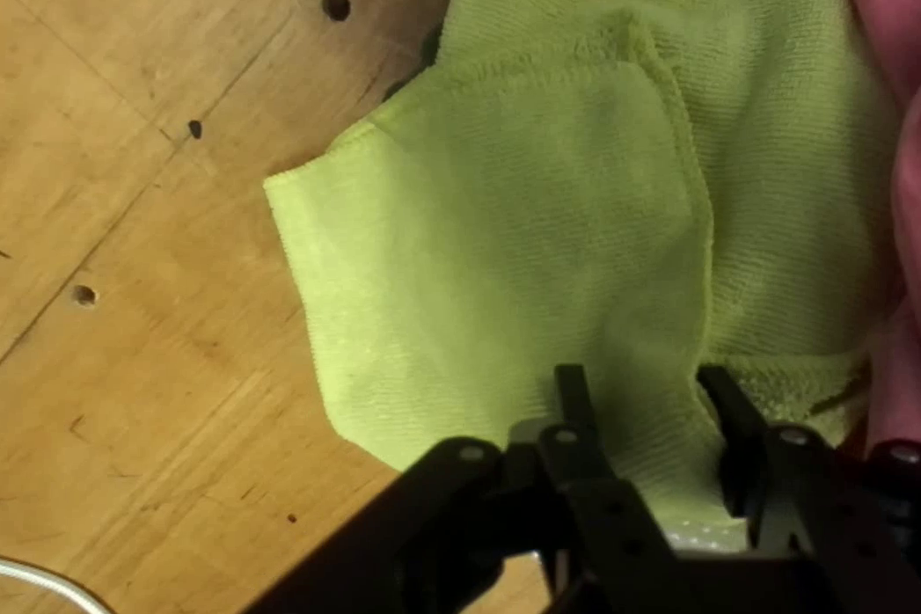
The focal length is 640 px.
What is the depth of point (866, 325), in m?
0.170
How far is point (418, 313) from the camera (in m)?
0.210
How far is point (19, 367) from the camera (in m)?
0.287
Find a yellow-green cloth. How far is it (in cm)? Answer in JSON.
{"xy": [601, 205], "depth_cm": 18.1}
